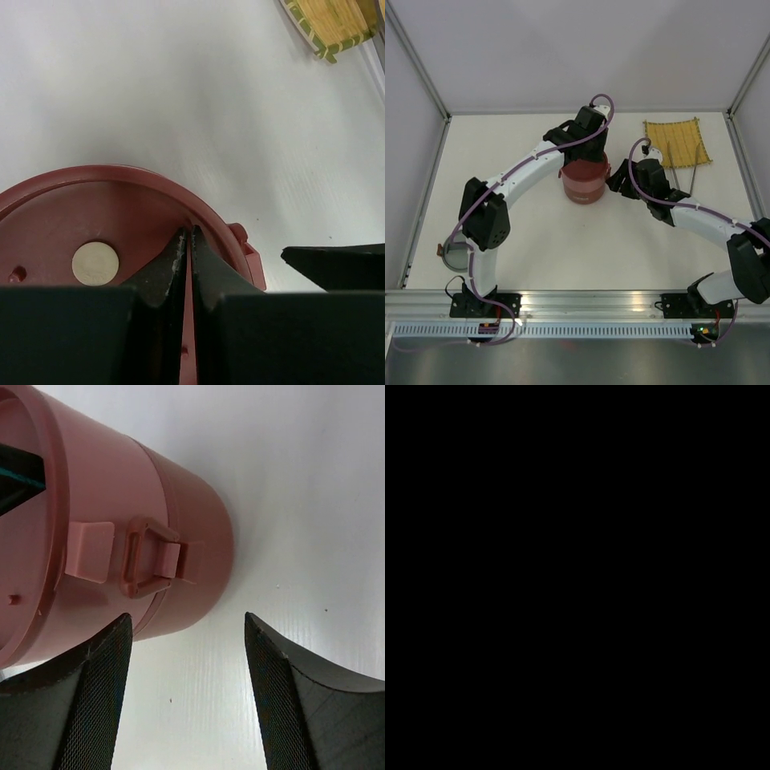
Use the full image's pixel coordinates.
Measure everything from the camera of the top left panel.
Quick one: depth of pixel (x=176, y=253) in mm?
109 mm
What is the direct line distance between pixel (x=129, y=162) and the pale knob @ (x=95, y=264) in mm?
164 mm
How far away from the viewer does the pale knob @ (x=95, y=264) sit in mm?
143 mm
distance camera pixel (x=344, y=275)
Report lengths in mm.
208 mm
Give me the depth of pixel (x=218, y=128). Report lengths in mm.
307 mm
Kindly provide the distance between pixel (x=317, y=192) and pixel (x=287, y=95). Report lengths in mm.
105 mm
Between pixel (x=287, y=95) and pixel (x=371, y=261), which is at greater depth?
Pixel (x=287, y=95)
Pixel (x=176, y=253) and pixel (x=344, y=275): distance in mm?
149 mm
